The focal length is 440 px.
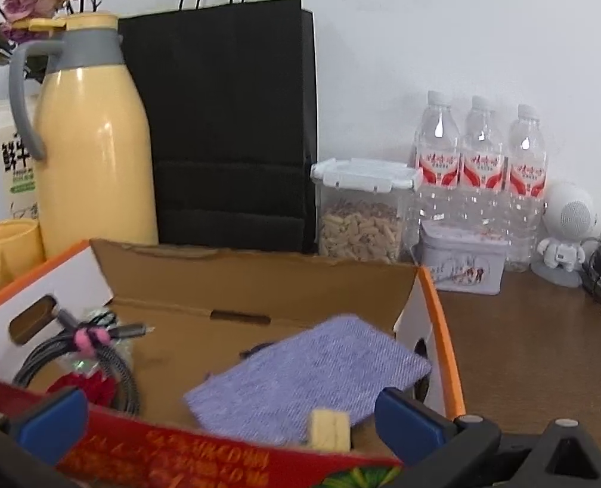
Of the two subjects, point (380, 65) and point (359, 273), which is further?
point (380, 65)

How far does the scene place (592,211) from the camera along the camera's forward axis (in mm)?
511

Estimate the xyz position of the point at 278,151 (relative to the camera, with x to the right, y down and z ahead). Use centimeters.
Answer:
(-2.4, -10.8, 50.9)

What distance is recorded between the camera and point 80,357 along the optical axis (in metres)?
0.269

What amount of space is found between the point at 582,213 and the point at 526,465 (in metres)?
0.568

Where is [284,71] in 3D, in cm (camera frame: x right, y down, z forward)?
(-1.3, -19.5, 47.6)

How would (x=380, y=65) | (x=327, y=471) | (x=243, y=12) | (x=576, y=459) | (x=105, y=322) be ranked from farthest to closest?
(x=380, y=65) > (x=243, y=12) > (x=105, y=322) > (x=327, y=471) > (x=576, y=459)

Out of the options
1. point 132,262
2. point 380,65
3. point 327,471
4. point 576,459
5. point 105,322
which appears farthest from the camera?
point 380,65

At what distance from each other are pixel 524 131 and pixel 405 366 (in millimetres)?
422

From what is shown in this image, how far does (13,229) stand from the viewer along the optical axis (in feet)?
1.541

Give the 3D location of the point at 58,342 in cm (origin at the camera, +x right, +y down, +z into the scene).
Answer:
(-16.5, 6.6, 26.5)

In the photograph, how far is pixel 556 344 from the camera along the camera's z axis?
0.395 meters

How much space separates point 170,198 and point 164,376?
0.294 metres

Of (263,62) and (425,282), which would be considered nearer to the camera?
(425,282)

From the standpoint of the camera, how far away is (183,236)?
568mm

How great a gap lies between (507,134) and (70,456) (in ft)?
1.967

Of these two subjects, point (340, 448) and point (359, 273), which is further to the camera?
point (359, 273)

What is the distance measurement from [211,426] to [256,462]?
0.206 feet

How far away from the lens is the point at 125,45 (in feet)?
1.670

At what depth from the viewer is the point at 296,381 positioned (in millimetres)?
270

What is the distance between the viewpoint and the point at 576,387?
0.325 meters

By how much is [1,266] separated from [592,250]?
76.0 cm

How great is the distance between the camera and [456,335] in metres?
0.407
